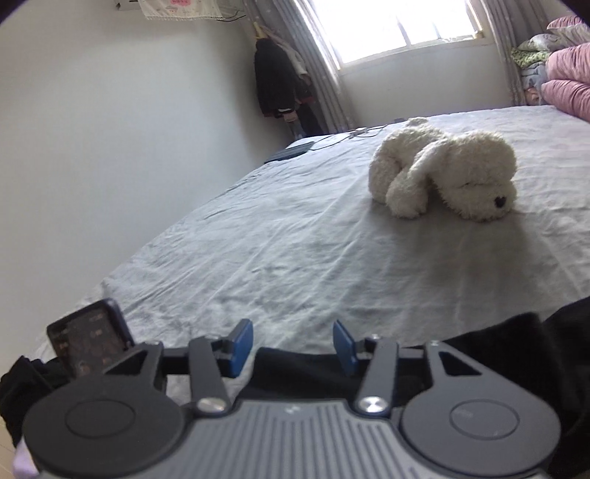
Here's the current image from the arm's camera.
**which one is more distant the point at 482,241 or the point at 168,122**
the point at 168,122

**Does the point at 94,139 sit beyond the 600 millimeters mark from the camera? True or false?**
true

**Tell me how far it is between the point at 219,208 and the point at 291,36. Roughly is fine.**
2043 millimeters

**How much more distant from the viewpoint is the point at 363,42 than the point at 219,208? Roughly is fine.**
943 millimeters

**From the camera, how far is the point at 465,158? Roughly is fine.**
270 millimeters

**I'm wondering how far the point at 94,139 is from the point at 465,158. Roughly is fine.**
1666 millimeters

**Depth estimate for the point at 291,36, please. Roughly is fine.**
1836 millimeters

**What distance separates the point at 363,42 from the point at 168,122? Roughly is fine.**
1807 millimeters

